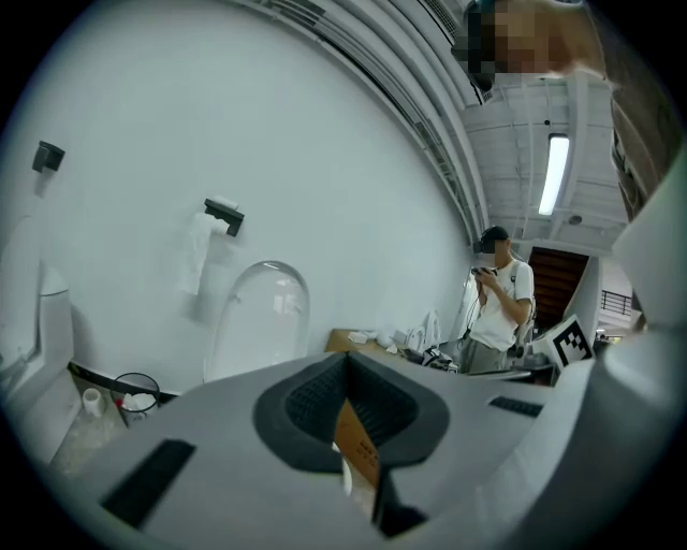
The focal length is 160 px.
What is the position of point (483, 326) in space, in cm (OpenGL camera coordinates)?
(84.6, -31.8, -77.6)

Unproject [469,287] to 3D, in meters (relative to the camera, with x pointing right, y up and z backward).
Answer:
(3.195, -0.348, -3.507)

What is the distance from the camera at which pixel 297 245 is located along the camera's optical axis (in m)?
0.844

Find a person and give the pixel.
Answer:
(496,301)

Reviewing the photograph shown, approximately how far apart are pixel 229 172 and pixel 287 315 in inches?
27.53

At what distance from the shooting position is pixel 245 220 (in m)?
0.665

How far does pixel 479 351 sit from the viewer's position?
73.7 cm

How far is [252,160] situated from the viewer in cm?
62.3

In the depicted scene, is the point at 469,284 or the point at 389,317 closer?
the point at 389,317

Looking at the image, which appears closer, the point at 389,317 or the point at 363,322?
the point at 363,322

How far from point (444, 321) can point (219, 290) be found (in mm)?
3309

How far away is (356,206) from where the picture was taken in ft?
3.412

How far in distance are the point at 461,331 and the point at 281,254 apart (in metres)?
4.814

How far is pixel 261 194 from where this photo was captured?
68.7 centimetres

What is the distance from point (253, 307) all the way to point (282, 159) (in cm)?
73.5

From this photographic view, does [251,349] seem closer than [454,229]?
Yes

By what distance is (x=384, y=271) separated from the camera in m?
1.315

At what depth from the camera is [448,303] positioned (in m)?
2.601
